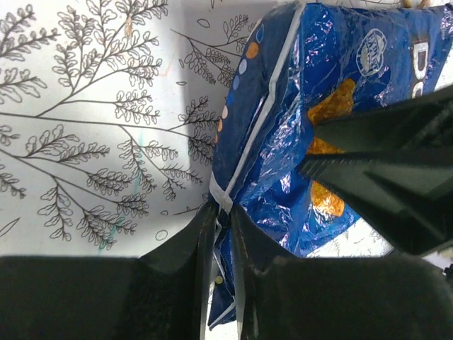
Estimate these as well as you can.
For the fingers to line up with the chip bag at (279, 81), the hand should shift 0.02 meters right.
